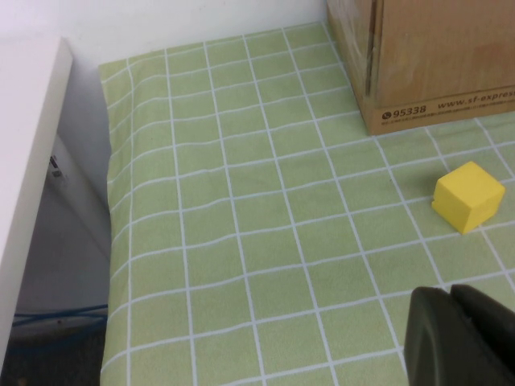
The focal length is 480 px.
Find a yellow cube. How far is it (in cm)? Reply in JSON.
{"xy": [468, 195], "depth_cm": 37.6}
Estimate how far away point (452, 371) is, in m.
0.076
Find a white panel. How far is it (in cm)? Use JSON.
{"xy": [24, 161], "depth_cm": 47.1}
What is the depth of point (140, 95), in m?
0.572
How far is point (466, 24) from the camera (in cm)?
37.9
